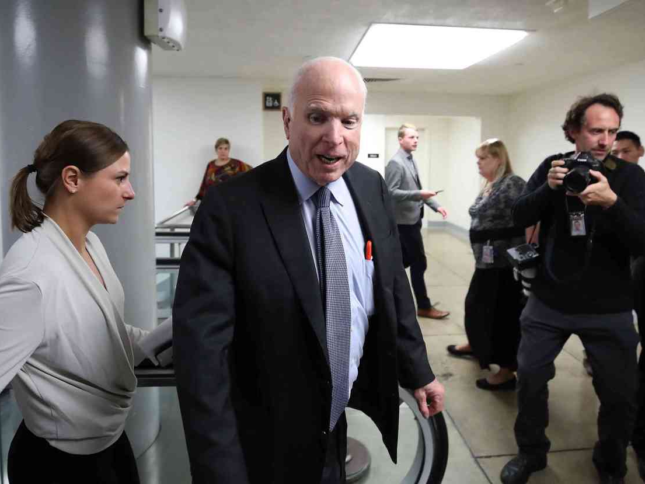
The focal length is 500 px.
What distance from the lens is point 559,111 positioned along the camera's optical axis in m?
7.58

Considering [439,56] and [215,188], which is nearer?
[215,188]

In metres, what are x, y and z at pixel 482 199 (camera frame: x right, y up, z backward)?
(1.02, 0.27, -3.19)

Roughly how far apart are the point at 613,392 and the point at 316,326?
1.63 m

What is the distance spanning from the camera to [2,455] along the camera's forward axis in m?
1.90

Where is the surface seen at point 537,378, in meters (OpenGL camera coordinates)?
(0.94, -0.59, -2.19)

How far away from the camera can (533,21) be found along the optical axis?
4.33 m

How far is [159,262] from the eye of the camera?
3051mm

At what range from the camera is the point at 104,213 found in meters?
1.26

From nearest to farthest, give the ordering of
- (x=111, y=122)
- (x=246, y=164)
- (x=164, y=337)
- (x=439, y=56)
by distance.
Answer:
(x=164, y=337)
(x=111, y=122)
(x=439, y=56)
(x=246, y=164)

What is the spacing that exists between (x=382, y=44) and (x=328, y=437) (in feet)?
15.9

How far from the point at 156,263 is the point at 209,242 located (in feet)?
7.10

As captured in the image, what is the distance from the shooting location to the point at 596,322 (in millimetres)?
2051

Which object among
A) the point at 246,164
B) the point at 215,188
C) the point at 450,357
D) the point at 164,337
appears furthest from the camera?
the point at 246,164

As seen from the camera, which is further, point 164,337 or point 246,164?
point 246,164

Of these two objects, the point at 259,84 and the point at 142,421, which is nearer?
the point at 142,421

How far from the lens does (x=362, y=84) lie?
3.76ft

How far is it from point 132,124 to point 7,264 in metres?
1.31

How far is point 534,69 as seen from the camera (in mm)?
6534

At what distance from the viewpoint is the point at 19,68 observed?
6.33ft

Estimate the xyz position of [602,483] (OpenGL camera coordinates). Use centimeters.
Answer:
(125, -108, -225)

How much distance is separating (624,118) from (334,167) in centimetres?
627

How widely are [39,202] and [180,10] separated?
138cm
